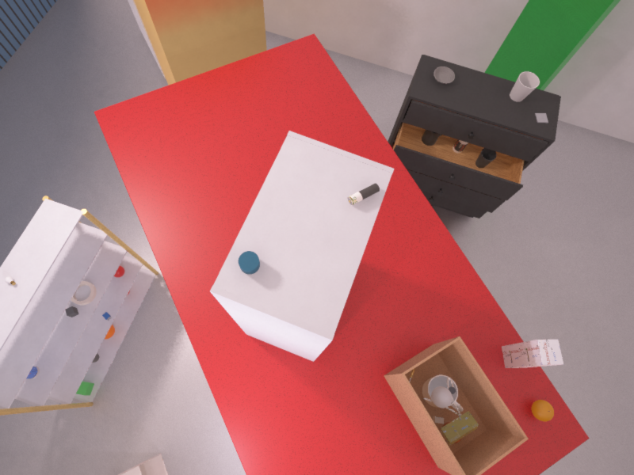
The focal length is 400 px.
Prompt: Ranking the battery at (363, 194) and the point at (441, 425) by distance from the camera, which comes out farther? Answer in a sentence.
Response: Comparing the point at (441, 425) and the battery at (363, 194), the more distant object is the point at (441, 425).

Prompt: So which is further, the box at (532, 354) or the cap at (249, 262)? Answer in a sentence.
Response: Between the box at (532, 354) and the cap at (249, 262), the object deeper in the scene is the box.

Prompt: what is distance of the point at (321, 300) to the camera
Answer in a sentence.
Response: From the viewpoint of this photo, the point at (321, 300) is 0.72 m away.

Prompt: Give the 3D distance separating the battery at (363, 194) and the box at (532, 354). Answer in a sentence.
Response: The battery at (363, 194) and the box at (532, 354) are 0.78 m apart.

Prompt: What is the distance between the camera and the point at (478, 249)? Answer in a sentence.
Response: In this image, the depth of the point at (478, 249) is roughly 2.43 m.

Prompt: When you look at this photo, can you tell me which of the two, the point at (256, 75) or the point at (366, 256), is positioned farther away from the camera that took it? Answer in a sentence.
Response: As for the point at (256, 75) and the point at (366, 256), the farther away is the point at (256, 75).

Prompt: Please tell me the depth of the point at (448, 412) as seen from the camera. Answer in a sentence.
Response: In this image, the depth of the point at (448, 412) is roughly 1.25 m.

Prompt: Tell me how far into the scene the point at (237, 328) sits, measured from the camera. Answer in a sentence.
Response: From the viewpoint of this photo, the point at (237, 328) is 1.31 m away.

